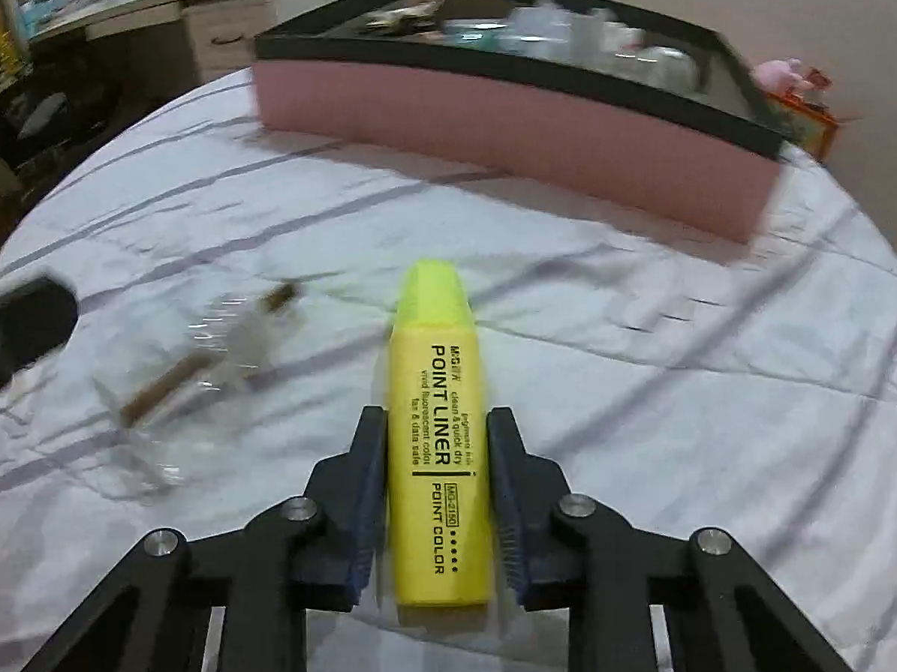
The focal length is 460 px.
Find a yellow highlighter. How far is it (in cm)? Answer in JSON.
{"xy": [440, 538], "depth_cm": 9.2}
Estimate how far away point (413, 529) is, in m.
0.093
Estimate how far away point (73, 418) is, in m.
0.116
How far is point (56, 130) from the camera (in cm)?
119.9
